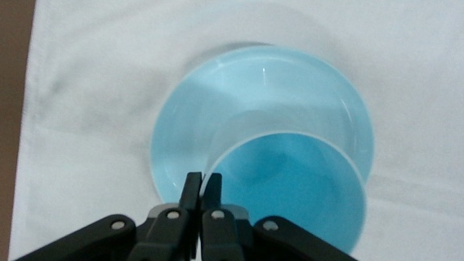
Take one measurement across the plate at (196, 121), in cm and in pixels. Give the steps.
Real span ≈ 18.8 cm
Edge pixels: (162, 107), (370, 164)
Apparent span = sqrt((370 - 162)^2 + (164 - 107)^2) = 216 px
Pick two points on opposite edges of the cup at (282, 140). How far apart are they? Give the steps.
Real span ≈ 18.8 cm
Edge pixels: (162, 107), (370, 164)
Apparent span = sqrt((370 - 162)^2 + (164 - 107)^2) = 216 px
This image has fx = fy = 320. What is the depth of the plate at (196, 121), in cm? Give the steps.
Depth = focal length * real span / apparent span = 320 * 18.8 / 216 = 27.9 cm
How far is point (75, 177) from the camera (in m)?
0.279
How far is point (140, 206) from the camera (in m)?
0.288
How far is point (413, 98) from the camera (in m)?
0.271
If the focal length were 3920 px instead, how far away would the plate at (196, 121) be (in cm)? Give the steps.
Depth = focal length * real span / apparent span = 3920 * 18.8 / 216 = 341.2 cm
